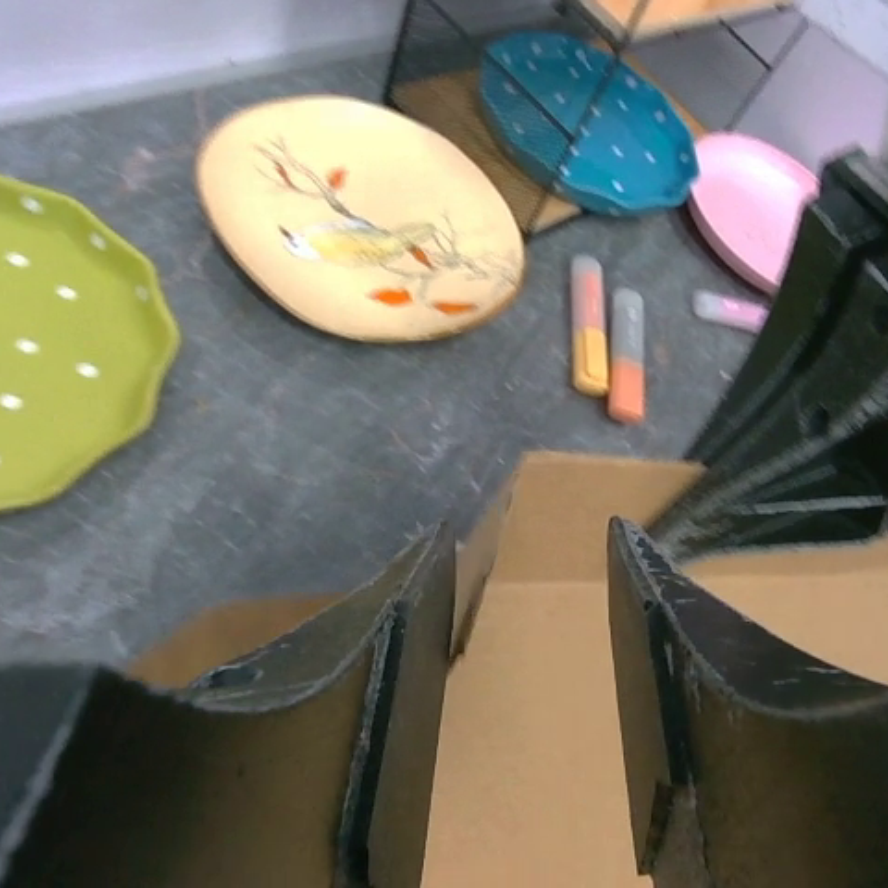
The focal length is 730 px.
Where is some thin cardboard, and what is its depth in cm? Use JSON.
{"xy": [530, 790], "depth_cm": 23.9}
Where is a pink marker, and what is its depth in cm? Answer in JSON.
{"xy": [722, 309], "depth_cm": 57.1}
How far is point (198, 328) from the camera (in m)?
0.39
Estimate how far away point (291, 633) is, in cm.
9.0
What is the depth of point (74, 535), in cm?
31.8
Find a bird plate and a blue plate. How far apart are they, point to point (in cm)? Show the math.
Bird plate: at (352, 211), depth ≈ 46.6 cm
Blue plate: at (628, 161), depth ≈ 59.4 cm
Offset in the image plane ≈ 21.0 cm
Depth offset = 59.4 - 46.6 = 12.8 cm
Total distance = √(offset in the image plane² + depth offset²) = √(21.0² + 12.8²) = 24.6 cm
